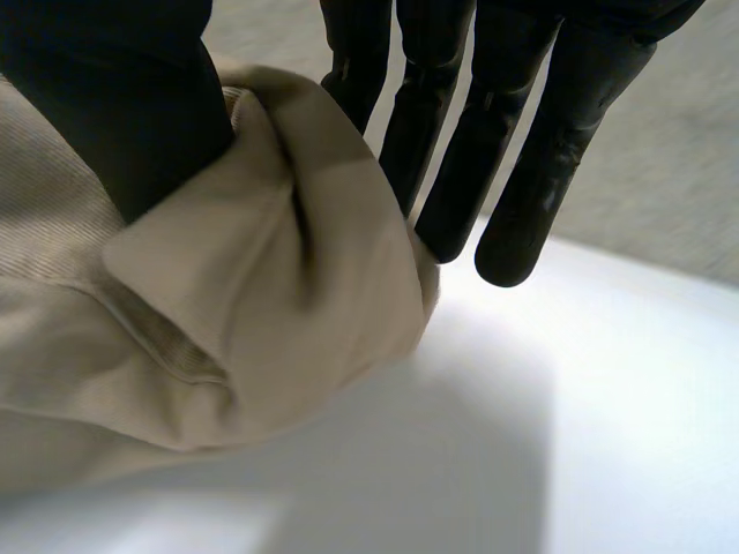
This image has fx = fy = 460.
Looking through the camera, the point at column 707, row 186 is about 19 in away.
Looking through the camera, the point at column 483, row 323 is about 10 in away.
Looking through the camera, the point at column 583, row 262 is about 17 in away.
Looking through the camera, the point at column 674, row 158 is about 19 in away.
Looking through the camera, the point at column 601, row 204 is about 21 in away.
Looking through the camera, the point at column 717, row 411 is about 9 in away.
